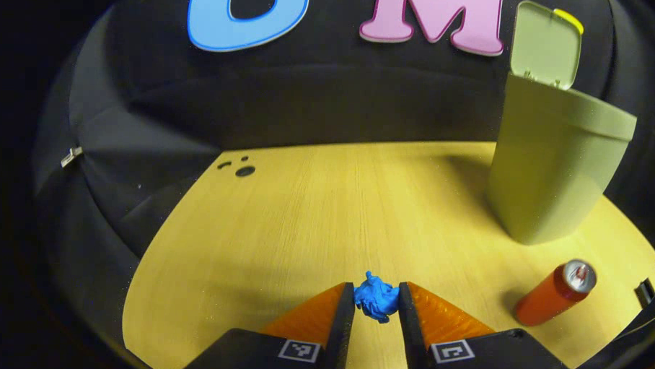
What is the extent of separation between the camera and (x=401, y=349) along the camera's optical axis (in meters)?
0.19

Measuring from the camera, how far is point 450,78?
16.82 inches

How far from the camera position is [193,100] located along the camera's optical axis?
1.589 feet

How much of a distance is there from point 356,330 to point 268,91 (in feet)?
1.76

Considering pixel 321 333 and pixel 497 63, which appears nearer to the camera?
pixel 321 333

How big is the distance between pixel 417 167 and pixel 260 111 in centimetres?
41.6

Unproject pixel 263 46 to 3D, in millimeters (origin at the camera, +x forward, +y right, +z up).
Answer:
(394, -152, 323)

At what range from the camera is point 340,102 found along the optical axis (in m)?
0.51

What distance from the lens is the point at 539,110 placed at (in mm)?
199

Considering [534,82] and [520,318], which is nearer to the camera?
[520,318]

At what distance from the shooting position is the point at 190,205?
1.570 feet

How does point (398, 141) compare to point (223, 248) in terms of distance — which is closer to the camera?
point (223, 248)

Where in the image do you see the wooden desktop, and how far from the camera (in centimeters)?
[314, 206], 43.9 centimeters

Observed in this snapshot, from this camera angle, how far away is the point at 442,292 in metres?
0.25

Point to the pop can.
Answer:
(554, 293)

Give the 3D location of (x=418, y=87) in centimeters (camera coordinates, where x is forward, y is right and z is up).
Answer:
(45.7, 20.0, 25.8)

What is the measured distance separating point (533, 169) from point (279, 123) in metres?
0.55

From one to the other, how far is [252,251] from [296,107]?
1.221ft

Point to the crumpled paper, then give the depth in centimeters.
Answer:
[375,297], 11.8 centimeters

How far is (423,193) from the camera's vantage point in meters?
0.44
